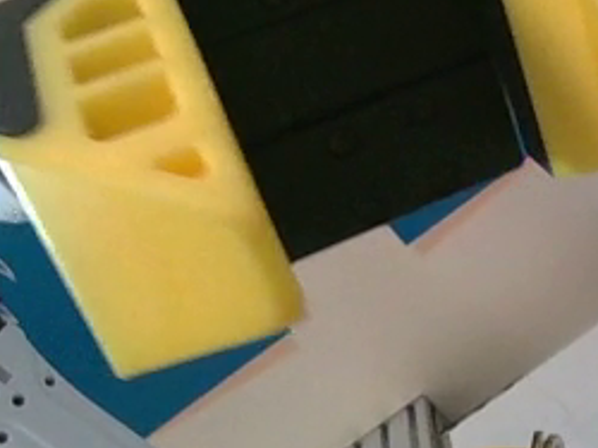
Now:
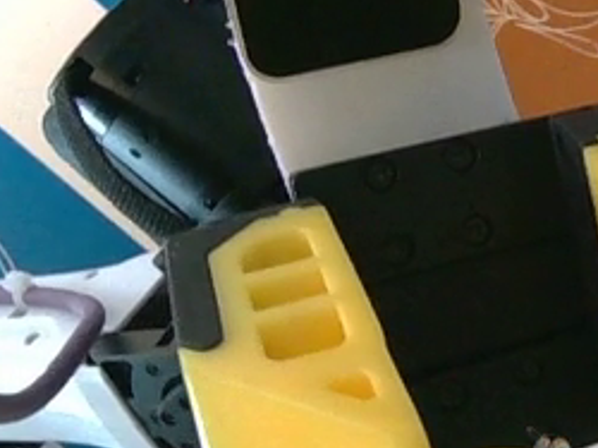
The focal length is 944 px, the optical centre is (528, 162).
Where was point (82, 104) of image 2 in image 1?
moved
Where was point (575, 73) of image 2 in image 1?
hidden
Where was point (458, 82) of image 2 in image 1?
moved
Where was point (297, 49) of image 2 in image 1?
moved
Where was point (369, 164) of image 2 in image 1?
moved
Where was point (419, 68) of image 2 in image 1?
moved
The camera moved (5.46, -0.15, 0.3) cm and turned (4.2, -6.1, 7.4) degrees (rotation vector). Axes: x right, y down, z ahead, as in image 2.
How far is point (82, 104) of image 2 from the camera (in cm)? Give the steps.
Same point in image 1: it moved, so can't triangulate
Depth by eye ≈ 24.0 cm
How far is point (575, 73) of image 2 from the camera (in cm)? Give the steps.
Same point in image 1: hidden, so can't triangulate
Depth by eye ≈ 74.8 cm
